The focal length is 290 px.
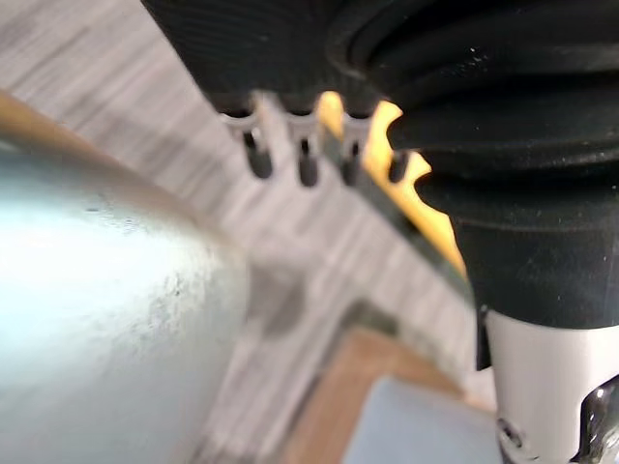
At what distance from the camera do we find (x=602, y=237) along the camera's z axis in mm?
53

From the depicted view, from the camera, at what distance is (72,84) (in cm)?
44.6

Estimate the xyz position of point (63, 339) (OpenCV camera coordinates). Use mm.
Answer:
(-76, 30, 87)

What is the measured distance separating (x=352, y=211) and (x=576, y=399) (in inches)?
24.46

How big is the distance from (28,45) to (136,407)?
1.936 feet

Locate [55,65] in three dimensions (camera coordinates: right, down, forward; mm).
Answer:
(-398, -266, 436)

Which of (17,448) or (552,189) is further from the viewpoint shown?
(17,448)

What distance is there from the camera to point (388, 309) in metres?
0.726

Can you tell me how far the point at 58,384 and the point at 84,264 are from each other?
36 mm

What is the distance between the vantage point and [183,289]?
0.395 feet

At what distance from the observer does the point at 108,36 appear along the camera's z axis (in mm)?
471

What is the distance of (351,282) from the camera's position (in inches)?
26.55

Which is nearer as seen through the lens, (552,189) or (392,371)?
(552,189)

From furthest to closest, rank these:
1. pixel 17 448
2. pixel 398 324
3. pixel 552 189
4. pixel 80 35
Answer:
pixel 398 324 > pixel 80 35 > pixel 17 448 > pixel 552 189

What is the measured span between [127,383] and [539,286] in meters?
0.129

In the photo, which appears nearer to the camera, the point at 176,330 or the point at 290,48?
the point at 290,48

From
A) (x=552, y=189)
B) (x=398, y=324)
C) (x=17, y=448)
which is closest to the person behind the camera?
(x=552, y=189)

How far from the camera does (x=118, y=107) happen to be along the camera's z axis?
474 millimetres

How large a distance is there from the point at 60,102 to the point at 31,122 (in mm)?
485

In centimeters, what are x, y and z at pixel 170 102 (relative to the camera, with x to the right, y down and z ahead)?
(-25.7, -24.1, 51.0)

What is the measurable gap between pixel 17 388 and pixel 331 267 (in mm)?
581

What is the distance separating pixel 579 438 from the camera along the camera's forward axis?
0.078 meters

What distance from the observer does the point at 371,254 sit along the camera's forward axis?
70.4cm
